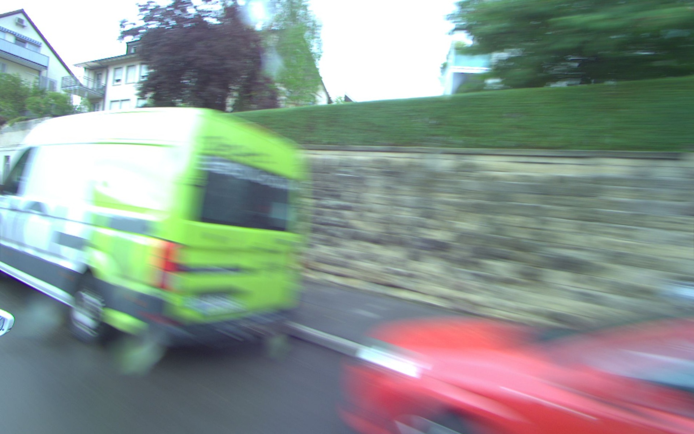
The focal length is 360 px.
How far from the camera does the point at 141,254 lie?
3307mm

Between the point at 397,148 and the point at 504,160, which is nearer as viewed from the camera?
the point at 504,160

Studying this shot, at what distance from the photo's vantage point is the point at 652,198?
17.7 feet

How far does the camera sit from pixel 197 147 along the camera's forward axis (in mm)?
3344

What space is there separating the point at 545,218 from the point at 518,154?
1.23 metres

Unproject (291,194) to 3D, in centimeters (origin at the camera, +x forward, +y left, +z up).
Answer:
(455, 73, 40)

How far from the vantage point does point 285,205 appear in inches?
175

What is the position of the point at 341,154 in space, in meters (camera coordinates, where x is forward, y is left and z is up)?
(8.41, 0.18, 1.63)

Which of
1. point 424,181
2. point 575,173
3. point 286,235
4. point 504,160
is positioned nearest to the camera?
point 286,235

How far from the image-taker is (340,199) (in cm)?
826

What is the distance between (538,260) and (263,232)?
4.64 meters

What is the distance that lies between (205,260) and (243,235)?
1.58 feet

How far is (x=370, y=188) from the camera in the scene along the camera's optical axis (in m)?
7.87

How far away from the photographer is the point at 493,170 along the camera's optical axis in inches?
264

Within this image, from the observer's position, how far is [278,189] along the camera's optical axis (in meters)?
4.46

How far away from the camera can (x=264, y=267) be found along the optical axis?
408 cm

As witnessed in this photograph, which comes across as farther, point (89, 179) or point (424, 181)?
point (424, 181)

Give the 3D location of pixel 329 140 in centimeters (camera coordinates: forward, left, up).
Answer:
(894, 48, 207)

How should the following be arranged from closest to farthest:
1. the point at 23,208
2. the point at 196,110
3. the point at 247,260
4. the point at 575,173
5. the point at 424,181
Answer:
1. the point at 196,110
2. the point at 247,260
3. the point at 23,208
4. the point at 575,173
5. the point at 424,181

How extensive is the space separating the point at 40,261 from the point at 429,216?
602cm

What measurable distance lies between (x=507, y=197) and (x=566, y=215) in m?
0.96

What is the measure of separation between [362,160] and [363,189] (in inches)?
25.9
